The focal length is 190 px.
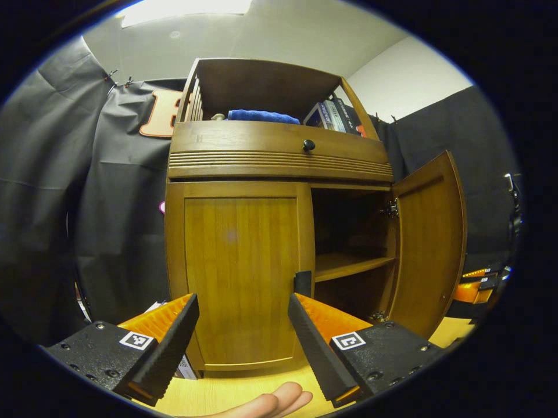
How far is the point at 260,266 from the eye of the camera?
0.316 m

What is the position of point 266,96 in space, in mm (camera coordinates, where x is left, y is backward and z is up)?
(29, -681, 562)

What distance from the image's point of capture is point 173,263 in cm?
26.7

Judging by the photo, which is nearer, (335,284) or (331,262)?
(331,262)

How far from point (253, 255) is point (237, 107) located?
2.559 feet

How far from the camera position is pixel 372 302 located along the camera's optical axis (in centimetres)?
49.7

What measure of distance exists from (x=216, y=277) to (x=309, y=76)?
82.3 centimetres

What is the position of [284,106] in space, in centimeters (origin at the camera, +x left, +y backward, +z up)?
(-4.9, -76.1, 54.9)

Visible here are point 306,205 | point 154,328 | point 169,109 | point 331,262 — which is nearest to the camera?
point 154,328

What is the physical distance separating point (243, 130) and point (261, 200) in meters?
0.173

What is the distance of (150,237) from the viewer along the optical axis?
0.549 m

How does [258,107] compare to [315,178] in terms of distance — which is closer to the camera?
[315,178]

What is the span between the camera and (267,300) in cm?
31.1

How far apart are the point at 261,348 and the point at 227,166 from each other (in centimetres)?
43.9

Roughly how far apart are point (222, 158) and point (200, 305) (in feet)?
1.029

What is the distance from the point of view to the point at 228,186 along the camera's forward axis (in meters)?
0.315

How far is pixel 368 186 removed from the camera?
1.407 feet

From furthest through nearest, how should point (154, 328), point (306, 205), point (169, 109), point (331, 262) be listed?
1. point (169, 109)
2. point (331, 262)
3. point (306, 205)
4. point (154, 328)

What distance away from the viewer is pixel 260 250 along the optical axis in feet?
1.051

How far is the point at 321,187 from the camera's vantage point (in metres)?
0.390

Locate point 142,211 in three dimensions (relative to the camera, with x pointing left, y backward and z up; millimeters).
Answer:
(481, -533, -9)

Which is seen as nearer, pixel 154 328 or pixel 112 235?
pixel 154 328

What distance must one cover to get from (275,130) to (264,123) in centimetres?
3.0
